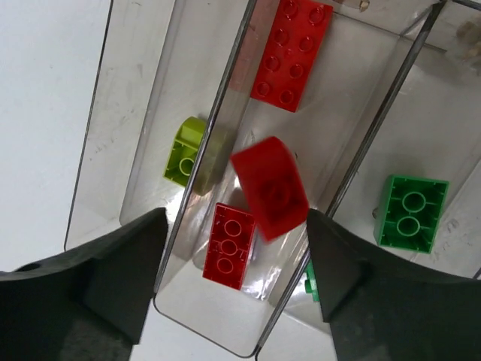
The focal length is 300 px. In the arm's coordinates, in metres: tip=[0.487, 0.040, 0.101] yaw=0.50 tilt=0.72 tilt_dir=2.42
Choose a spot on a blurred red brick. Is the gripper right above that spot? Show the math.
Blurred red brick: at (269, 188)
Spot straight below the gripper: (251, 200)
Offset right in the image: about 0.010 m
Offset up in the image: about 0.007 m
Image right, in the arm's axes = (cos(yaw), sin(yaw)) = (cos(0.50), sin(0.50)) = (0.878, 0.479)
Image up, in the arm's axes = (-sin(yaw), cos(yaw)) = (-0.479, 0.878)
Move = offset right * image right + offset up * image up = 0.010 * (0.878, 0.479) + 0.007 * (-0.479, 0.878) = (0.005, 0.011) m
Target = tip + move = (0.487, 0.040) + (0.005, 0.011) = (0.492, 0.051) m
Length of the move = sqrt(0.005^2 + 0.011^2) = 0.012 m
Lined up (within 0.02 m)? 0.012 < 0.02, so yes
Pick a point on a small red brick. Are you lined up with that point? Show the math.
Small red brick: at (229, 244)
Spot straight below the gripper: (251, 200)
Offset right in the image: about -0.026 m
Offset up in the image: about -0.043 m
Image right, in the arm's axes = (cos(yaw), sin(yaw)) = (cos(0.50), sin(0.50)) = (0.878, 0.479)
Image up, in the arm's axes = (-sin(yaw), cos(yaw)) = (-0.479, 0.878)
Move = offset right * image right + offset up * image up = -0.026 * (0.878, 0.479) + (-0.043) * (-0.479, 0.878) = (-0.002, -0.050) m
Target = tip + move = (0.487, 0.040) + (-0.002, -0.050) = (0.485, -0.010) m
Length of the move = sqrt((-0.002)^2 + (-0.050)^2) = 0.050 m
Lined up (within 0.02 m)? 0.050 >= 0.02, so no
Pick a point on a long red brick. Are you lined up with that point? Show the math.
Long red brick: at (291, 51)
Spot straight below the gripper: (251, 200)
Offset right in the image: about 0.017 m
Offset up in the image: about 0.089 m
Image right, in the arm's axes = (cos(yaw), sin(yaw)) = (cos(0.50), sin(0.50)) = (0.878, 0.479)
Image up, in the arm's axes = (-sin(yaw), cos(yaw)) = (-0.479, 0.878)
Move = offset right * image right + offset up * image up = 0.017 * (0.878, 0.479) + 0.089 * (-0.479, 0.878) = (-0.028, 0.086) m
Target = tip + move = (0.487, 0.040) + (-0.028, 0.086) = (0.459, 0.126) m
Length of the move = sqrt((-0.028)^2 + 0.086^2) = 0.090 m
Lined up (within 0.02 m)? 0.090 >= 0.02, so no
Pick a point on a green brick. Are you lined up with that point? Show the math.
Green brick: at (411, 212)
Spot straight below the gripper: (251, 200)
Offset right in the image: about 0.094 m
Offset up in the image: about -0.008 m
Image right, in the arm's axes = (cos(yaw), sin(yaw)) = (cos(0.50), sin(0.50)) = (0.878, 0.479)
Image up, in the arm's axes = (-sin(yaw), cos(yaw)) = (-0.479, 0.878)
Move = offset right * image right + offset up * image up = 0.094 * (0.878, 0.479) + (-0.008) * (-0.479, 0.878) = (0.086, 0.038) m
Target = tip + move = (0.487, 0.040) + (0.086, 0.038) = (0.573, 0.078) m
Length of the move = sqrt(0.086^2 + 0.038^2) = 0.094 m
Lined up (within 0.02 m)? 0.094 >= 0.02, so no
